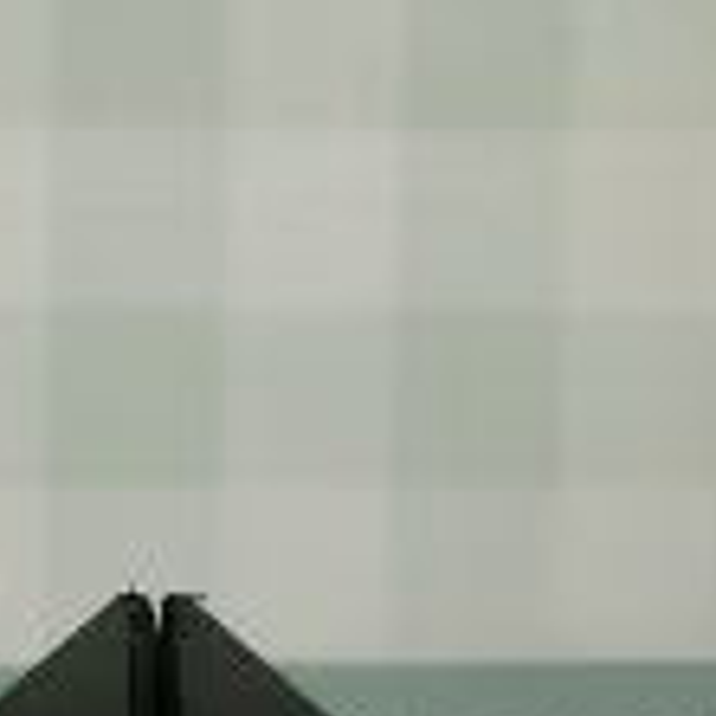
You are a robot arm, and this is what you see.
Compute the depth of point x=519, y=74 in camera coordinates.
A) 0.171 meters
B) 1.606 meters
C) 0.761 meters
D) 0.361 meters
D)
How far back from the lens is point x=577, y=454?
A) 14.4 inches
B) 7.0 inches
A)
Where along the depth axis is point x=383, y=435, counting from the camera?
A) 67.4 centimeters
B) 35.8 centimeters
B)
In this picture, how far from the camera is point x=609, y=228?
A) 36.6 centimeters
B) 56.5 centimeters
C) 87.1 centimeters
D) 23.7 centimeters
A)
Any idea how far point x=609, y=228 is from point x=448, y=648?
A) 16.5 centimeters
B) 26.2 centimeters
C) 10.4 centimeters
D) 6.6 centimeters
C)
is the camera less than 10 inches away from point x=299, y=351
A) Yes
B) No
B)
